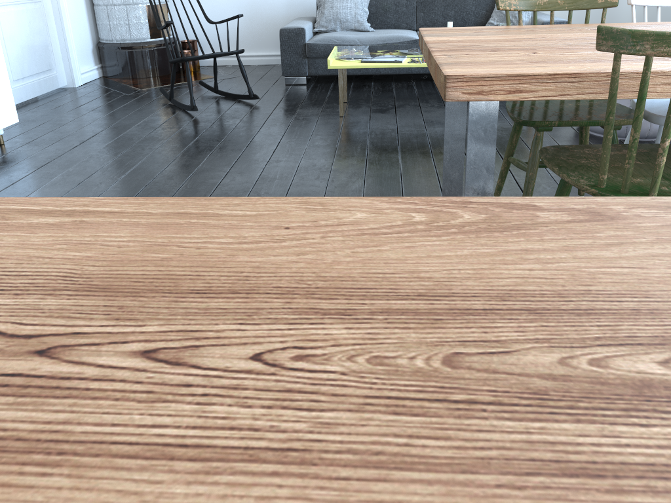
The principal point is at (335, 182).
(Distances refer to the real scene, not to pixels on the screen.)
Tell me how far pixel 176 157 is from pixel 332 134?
923 mm

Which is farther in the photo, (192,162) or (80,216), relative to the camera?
(192,162)

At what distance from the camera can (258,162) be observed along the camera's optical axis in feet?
9.97

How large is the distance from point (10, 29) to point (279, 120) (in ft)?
7.61

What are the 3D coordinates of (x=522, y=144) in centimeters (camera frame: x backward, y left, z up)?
(-318, -103, 21)

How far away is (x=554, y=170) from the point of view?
152cm

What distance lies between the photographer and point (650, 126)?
3106mm

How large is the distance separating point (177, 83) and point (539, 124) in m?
3.96

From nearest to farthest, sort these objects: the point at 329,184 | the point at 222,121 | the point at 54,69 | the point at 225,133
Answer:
the point at 329,184 → the point at 225,133 → the point at 222,121 → the point at 54,69

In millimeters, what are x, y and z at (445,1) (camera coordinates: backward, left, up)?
(-5341, -1022, 1677)

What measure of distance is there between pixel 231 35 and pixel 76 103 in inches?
77.0

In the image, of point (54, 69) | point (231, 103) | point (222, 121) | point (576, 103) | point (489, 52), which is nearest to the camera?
point (489, 52)

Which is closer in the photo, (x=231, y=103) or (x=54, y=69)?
(x=231, y=103)

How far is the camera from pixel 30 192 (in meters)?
2.73

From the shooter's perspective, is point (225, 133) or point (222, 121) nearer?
point (225, 133)

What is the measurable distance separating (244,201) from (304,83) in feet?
15.9

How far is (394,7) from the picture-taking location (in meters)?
5.39

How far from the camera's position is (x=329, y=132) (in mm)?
3528

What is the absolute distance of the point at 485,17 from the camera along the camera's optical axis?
17.5 feet

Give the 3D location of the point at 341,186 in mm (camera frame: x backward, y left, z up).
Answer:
(-2668, -29, -17)

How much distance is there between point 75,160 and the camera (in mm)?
3170

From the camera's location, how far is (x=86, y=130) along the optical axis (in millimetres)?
3763

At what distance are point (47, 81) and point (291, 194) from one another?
11.0ft
